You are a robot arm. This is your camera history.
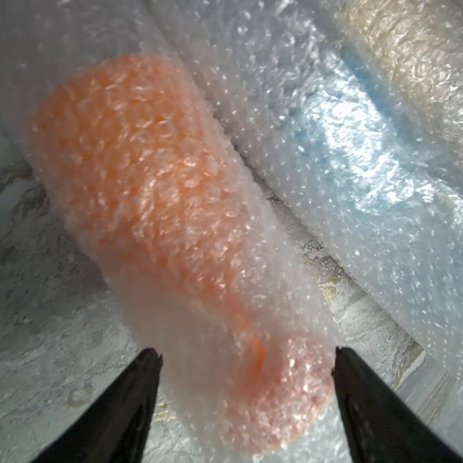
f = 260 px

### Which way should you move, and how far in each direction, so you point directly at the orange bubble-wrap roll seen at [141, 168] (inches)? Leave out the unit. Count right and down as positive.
(-1.6, -2.4)

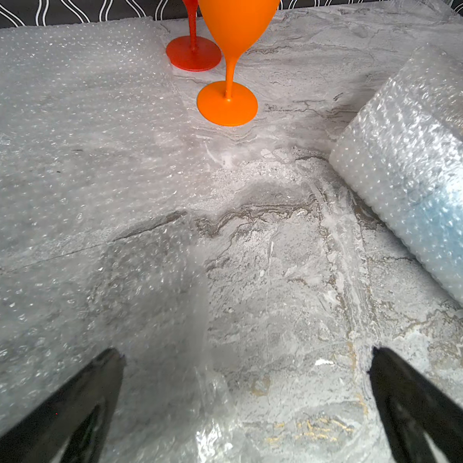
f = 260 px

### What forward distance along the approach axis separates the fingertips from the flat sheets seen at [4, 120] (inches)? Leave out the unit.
8.5

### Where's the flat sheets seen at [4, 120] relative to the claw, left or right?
left

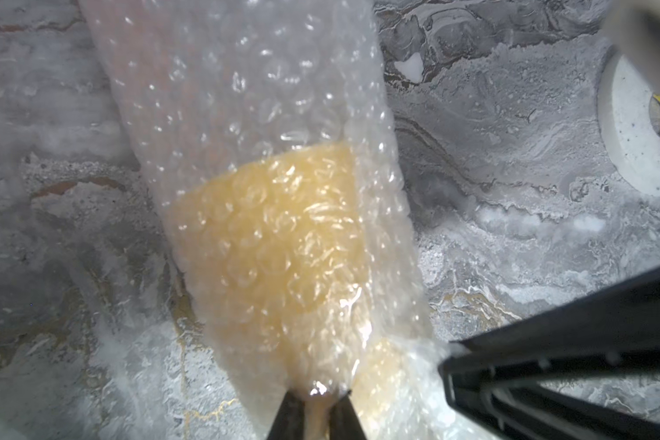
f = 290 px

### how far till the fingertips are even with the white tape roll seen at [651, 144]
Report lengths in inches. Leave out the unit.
7.1

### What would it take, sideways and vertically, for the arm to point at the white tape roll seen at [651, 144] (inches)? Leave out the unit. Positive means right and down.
(10.4, -2.0)

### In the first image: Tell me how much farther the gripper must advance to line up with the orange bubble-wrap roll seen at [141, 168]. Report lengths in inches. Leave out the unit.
1.3

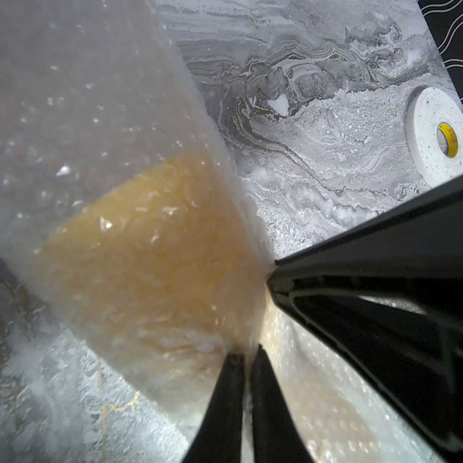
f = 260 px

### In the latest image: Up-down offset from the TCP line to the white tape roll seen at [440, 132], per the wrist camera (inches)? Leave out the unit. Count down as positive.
-1.4

